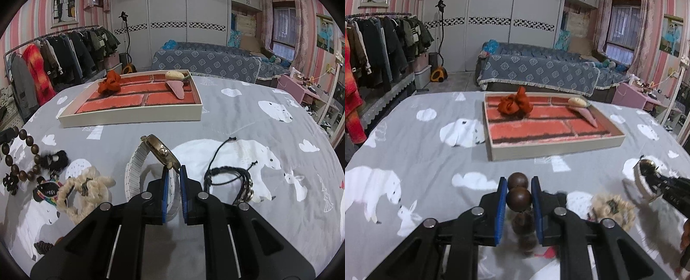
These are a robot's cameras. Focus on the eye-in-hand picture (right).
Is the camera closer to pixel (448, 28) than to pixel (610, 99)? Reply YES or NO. NO
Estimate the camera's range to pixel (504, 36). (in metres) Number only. 2.85
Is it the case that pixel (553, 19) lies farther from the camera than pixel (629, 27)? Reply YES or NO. YES
